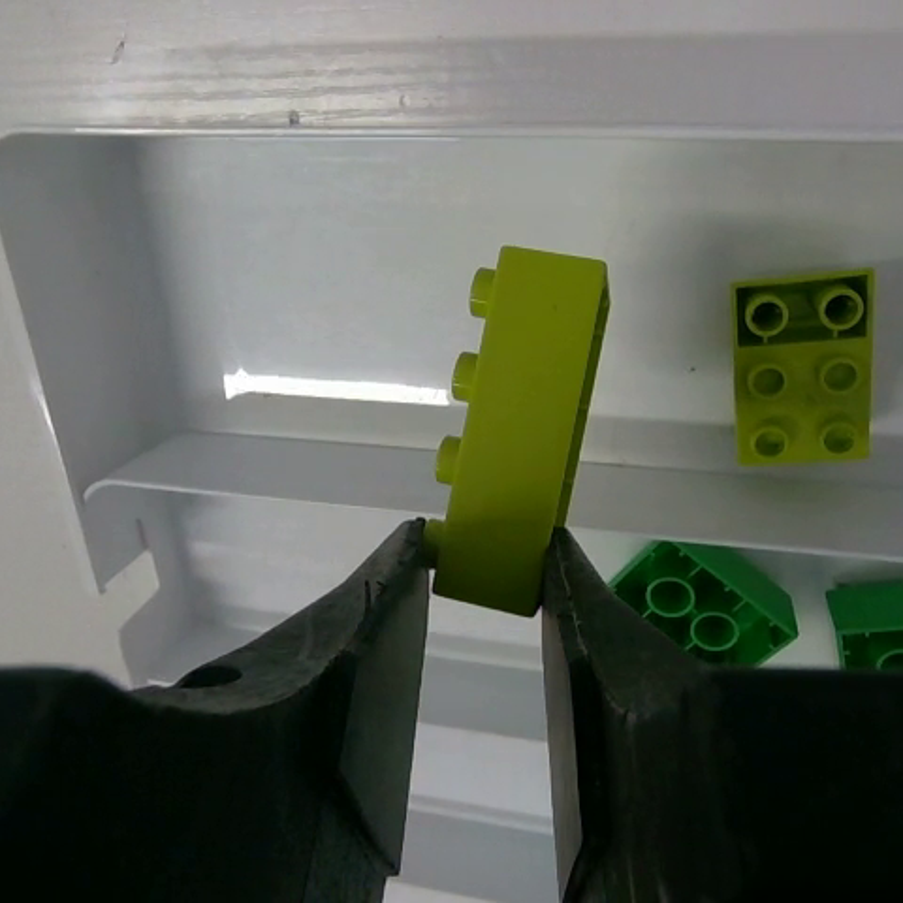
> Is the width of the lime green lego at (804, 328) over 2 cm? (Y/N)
Y
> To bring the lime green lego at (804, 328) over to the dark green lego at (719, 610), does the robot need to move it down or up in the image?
down
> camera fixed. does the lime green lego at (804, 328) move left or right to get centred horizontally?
left
